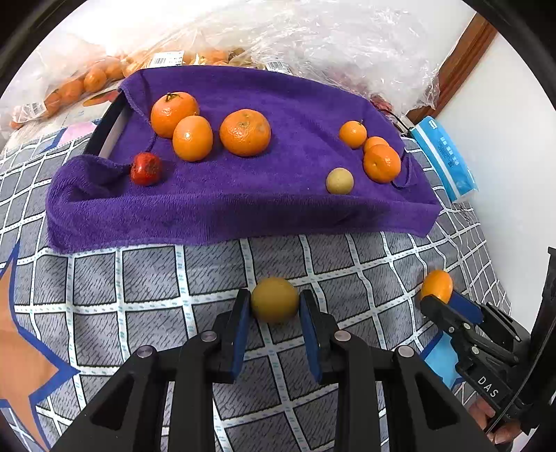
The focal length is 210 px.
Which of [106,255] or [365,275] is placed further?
[365,275]

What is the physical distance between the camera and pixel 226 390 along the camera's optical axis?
3.72 inches

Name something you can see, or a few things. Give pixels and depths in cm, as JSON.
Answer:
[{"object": "round yellow-brown fruit", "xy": [275, 299], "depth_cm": 10.6}, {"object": "little yellow fruit", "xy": [340, 180], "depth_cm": 16.3}, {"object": "gray checked bedspread", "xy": [156, 278], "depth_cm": 11.2}, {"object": "small red fruit", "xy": [146, 169], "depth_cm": 11.7}, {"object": "purple towel", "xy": [226, 209], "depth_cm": 11.1}]

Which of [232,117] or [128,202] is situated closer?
[128,202]

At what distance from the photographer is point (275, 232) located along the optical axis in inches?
5.53

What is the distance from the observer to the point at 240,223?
0.123m

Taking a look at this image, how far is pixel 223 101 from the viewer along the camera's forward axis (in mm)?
199

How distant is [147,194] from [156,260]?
49 mm

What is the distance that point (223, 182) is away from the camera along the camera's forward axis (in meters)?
0.150

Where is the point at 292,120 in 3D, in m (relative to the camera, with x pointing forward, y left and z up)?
(0.213, -0.021, 0.136)

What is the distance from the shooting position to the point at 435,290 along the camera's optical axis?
0.450ft

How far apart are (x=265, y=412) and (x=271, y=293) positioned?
0.072m

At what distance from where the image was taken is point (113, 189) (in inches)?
4.61

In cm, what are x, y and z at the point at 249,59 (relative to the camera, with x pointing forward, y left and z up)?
(21.2, 3.4, 24.7)

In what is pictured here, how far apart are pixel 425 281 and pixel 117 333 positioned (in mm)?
230

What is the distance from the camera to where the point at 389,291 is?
0.155m

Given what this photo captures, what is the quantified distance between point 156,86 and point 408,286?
332 mm

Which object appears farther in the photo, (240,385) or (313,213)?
(313,213)
